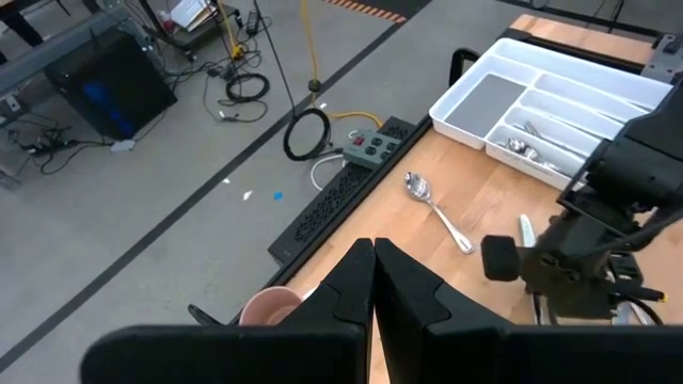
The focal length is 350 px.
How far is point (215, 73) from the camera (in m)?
2.446
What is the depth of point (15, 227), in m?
1.945
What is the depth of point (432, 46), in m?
2.228
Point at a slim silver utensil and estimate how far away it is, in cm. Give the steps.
Pixel: (418, 187)
Edges: (406, 175), (474, 248)
Size in pixels = sqrt((474 - 406)^2 + (248 - 175)^2) = 100 px
True size ≈ 17.4 cm
Depth = focal length * true size / size in pixels = 350 * 17.4 / 100 = 60.9 cm
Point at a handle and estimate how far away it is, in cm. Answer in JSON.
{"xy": [463, 243], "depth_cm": 57.0}
